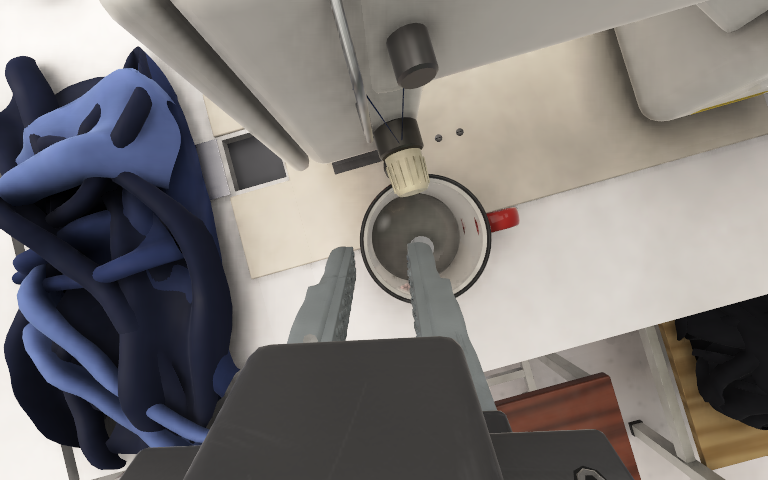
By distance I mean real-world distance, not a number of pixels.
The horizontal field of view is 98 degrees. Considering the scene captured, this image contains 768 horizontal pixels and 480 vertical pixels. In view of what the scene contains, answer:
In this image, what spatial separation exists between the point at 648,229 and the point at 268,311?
1.153 feet

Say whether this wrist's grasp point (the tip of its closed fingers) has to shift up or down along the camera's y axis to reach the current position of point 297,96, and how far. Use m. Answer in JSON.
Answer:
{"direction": "up", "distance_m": 0.065}

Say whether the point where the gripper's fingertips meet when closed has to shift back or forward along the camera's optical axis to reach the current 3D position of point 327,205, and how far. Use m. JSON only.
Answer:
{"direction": "forward", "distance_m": 0.140}

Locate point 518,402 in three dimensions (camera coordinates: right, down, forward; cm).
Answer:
(23.6, 28.6, 59.4)

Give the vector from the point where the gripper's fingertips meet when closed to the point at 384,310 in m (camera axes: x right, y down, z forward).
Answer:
(0.002, 0.054, 0.139)

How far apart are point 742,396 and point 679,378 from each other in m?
0.106

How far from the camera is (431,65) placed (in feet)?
0.343

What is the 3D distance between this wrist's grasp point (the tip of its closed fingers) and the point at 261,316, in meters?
0.189

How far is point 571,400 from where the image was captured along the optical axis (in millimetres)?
591

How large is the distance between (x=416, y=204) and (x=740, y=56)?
0.747 feet

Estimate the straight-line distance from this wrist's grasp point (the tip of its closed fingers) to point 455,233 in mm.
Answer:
150

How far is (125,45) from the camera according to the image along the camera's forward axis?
1.053 ft

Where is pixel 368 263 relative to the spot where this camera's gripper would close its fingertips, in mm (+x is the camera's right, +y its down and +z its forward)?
(-9, 6, 60)

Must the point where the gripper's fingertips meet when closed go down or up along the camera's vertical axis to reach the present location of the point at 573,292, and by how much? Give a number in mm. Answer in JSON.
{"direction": "down", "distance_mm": 37}

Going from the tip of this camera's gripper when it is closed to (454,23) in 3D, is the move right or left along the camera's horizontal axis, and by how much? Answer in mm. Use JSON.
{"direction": "right", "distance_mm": 24}

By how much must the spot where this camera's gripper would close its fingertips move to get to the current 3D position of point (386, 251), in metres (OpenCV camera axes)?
(0.004, 0.000, 0.135)

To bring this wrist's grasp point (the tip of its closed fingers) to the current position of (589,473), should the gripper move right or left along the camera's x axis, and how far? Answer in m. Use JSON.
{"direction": "right", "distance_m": 0.032}

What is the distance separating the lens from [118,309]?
25.8 centimetres

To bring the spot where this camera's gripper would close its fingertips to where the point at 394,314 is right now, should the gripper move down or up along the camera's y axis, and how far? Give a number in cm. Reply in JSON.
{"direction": "down", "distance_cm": 5.8}

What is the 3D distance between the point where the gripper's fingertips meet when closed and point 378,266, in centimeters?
9.9
